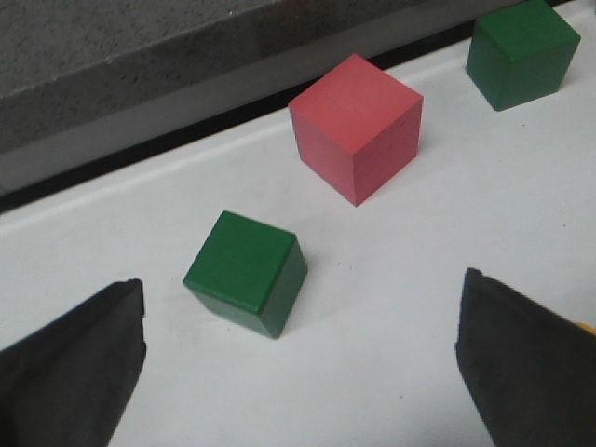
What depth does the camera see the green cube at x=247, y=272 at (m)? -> 0.246 meters.
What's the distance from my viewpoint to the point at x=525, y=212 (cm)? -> 29.1 centimeters.
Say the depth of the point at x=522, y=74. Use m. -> 0.305 meters.
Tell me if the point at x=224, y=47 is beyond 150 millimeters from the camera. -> Yes.
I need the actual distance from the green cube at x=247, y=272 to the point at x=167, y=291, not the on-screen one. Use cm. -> 8.3 centimeters.
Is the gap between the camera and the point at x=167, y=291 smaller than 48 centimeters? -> Yes.
